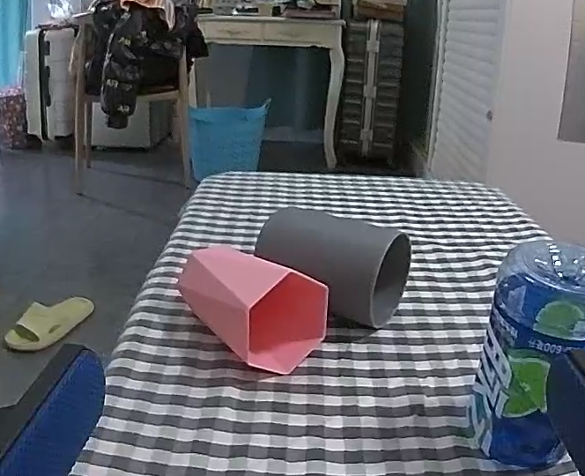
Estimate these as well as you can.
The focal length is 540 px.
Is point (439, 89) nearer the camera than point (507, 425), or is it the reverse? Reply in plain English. From the camera's viewpoint, the closer of point (439, 89) and point (507, 425) is point (507, 425).
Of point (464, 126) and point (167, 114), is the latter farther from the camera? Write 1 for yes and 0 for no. 1
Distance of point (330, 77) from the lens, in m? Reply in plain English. The scene depth at point (330, 77) is 2.65 m.
